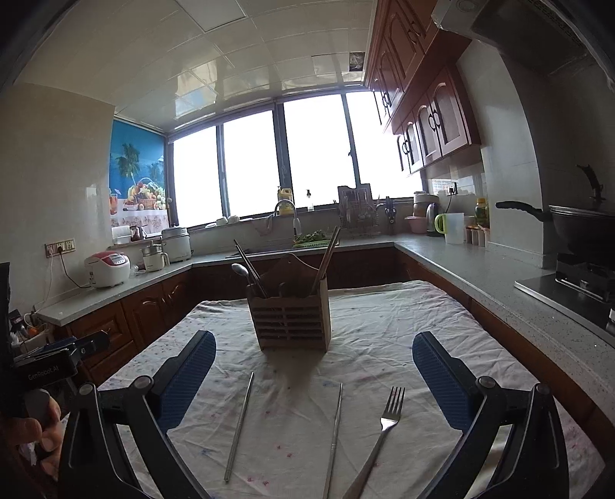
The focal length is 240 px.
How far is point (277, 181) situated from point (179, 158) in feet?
4.114

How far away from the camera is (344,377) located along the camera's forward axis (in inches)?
13.70

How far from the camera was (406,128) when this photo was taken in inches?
57.73

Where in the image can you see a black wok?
[576, 230]

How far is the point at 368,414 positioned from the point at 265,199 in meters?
2.189

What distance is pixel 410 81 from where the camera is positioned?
0.886 meters

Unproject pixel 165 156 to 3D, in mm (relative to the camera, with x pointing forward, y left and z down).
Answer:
(2134, 1680, -1225)

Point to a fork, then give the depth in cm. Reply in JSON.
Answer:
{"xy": [378, 441], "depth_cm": 20.9}

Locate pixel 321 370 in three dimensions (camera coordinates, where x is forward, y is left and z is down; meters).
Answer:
(0.376, -0.015, 0.183)

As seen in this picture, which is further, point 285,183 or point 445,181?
point 285,183

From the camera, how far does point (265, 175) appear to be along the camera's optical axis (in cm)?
217.7

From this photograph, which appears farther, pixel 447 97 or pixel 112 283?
pixel 112 283

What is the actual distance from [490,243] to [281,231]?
1.601 m

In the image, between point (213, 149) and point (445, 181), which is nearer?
point (445, 181)

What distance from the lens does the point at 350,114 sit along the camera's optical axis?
77.36 inches

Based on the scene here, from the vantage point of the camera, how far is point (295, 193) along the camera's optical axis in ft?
7.067

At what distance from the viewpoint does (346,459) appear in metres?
0.192

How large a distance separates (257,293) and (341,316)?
232 mm

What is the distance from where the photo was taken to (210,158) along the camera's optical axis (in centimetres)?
218.4
